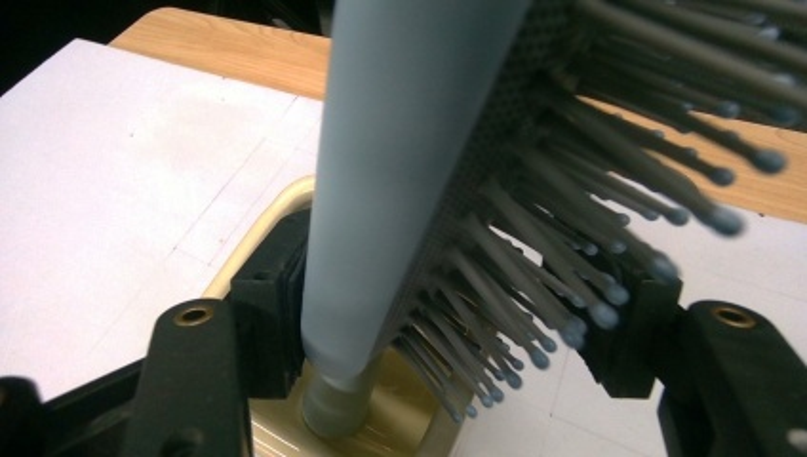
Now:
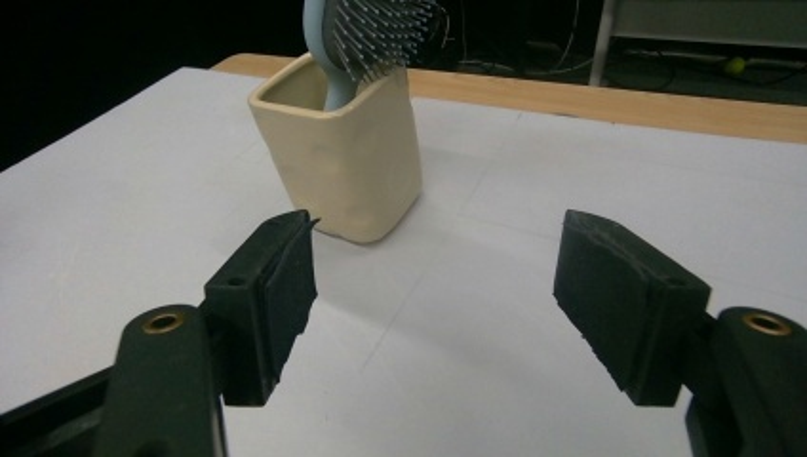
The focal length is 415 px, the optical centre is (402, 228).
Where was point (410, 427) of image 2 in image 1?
out of view
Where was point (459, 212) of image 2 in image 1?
[551, 410]
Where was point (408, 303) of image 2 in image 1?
out of view
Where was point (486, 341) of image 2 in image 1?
out of view
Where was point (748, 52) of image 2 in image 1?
out of view
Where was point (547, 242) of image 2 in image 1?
out of view
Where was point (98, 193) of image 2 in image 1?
out of view
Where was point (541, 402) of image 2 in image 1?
out of view
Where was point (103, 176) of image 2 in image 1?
out of view
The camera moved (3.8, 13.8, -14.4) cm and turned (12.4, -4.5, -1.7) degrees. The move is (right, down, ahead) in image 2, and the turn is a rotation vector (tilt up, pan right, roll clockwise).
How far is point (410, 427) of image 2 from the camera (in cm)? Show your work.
Same point in image 1: out of view, so can't triangulate
Estimated depth ≈ 20.4 cm
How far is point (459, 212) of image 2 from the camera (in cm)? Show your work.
Same point in image 1: (551, 410)
Lens distortion: small
With the camera's turn undone = (551, 410) rotated by (-12.4, 4.5, 1.7) degrees = (605, 546)
Shift in y = 546 − 212 = 334 px
Pixels from centre = 546 − 228 = 318 px
Depth = (focal length × move down − pixels from centre × move ahead) / shift = (415 × 13.8 − 318 × (-14.4)) / 334 = (5727 − (-4579.2)) / 334 = 10306.2 / 334 = 30.9 cm
